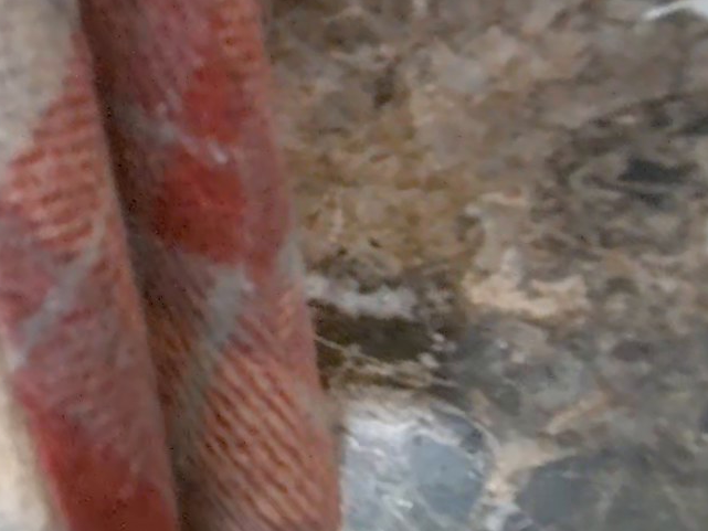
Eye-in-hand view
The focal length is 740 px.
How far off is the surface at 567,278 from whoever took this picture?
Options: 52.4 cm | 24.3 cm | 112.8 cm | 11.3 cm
11.3 cm
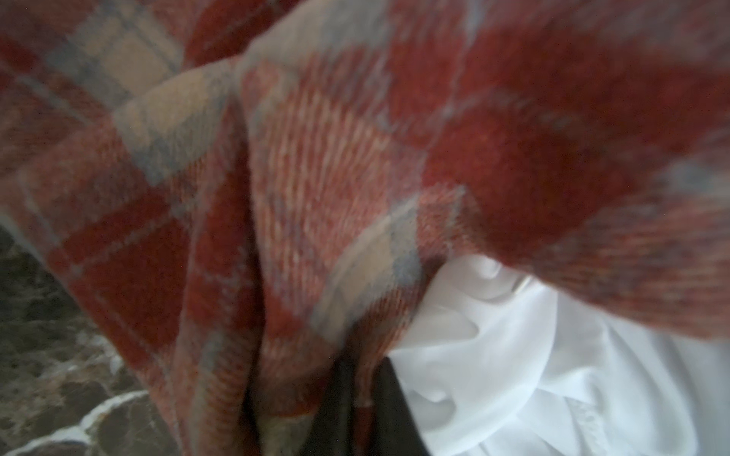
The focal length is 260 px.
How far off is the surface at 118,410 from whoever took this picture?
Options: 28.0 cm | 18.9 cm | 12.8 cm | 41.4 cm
12.8 cm
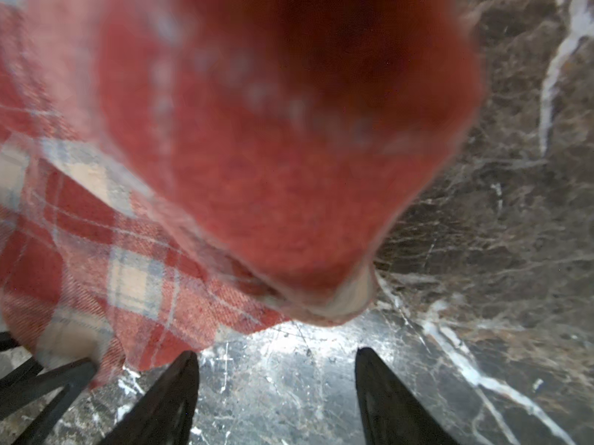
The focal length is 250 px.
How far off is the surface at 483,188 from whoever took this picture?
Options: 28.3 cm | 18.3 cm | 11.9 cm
11.9 cm
